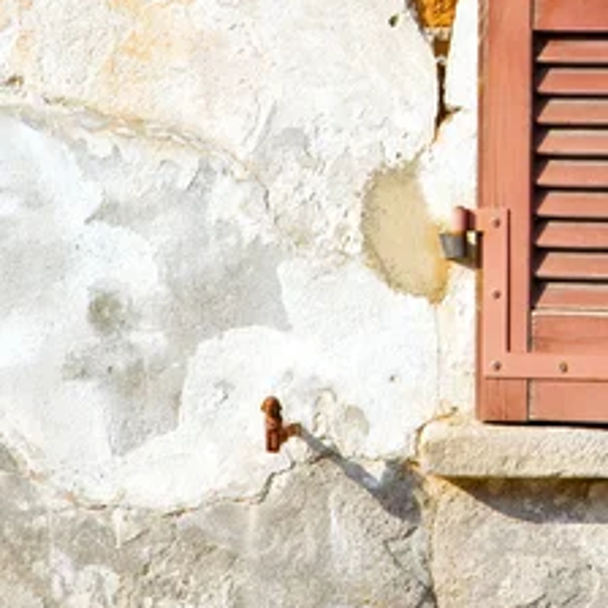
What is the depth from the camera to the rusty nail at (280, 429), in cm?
282.2
